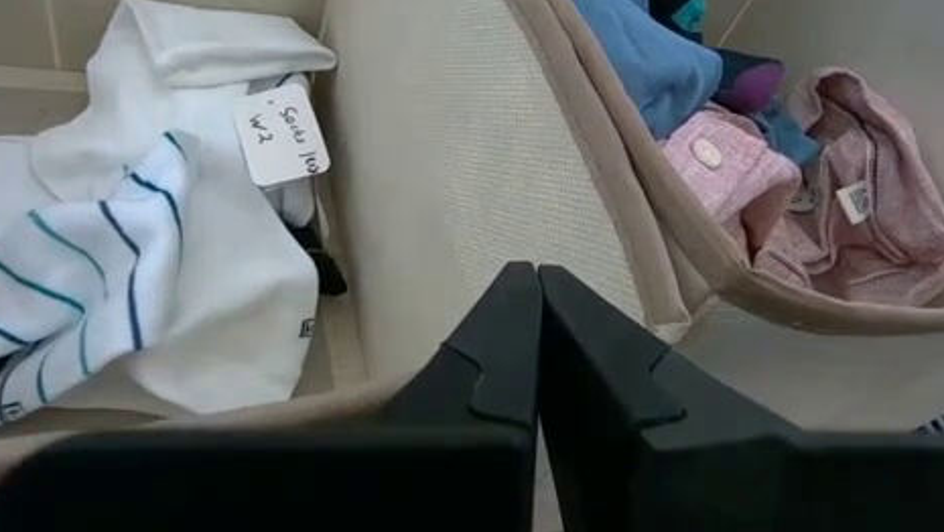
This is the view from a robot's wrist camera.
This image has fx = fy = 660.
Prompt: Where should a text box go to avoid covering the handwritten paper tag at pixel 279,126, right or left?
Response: right

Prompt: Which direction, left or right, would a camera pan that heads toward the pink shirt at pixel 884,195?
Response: right

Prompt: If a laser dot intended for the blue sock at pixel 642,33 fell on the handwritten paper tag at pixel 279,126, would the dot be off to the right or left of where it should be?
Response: left

